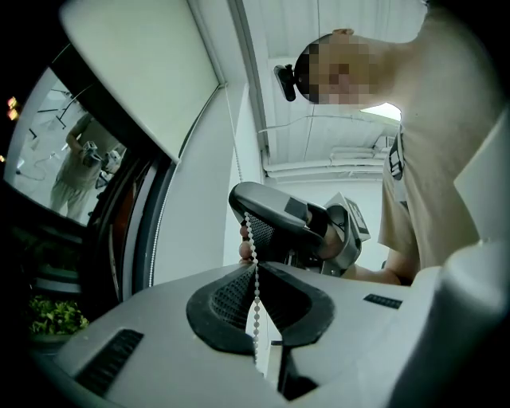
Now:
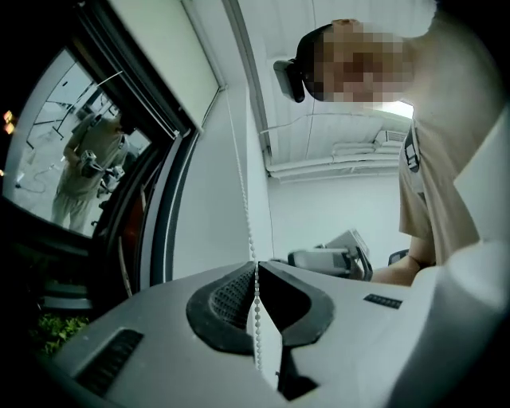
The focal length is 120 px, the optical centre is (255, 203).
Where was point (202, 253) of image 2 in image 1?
[182, 244]
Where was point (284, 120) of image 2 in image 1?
[284, 121]
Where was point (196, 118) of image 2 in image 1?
[191, 113]
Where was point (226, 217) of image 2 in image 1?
[207, 210]
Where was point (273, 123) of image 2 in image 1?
[272, 123]
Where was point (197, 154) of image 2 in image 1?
[188, 149]
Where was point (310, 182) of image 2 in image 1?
[307, 184]
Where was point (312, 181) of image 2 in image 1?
[309, 183]
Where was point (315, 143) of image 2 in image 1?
[314, 145]
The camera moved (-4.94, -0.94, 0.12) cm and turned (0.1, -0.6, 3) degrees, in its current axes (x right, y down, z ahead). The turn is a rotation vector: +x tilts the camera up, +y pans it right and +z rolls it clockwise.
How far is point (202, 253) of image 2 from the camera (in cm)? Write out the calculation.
Match in image 1: (182, 244)
Lens distortion: too large to triangulate
Depth by eye ≈ 28.8 cm
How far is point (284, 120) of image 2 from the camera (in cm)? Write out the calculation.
Match in image 1: (284, 121)
Lens distortion: too large to triangulate
Depth by eye ≈ 133.1 cm
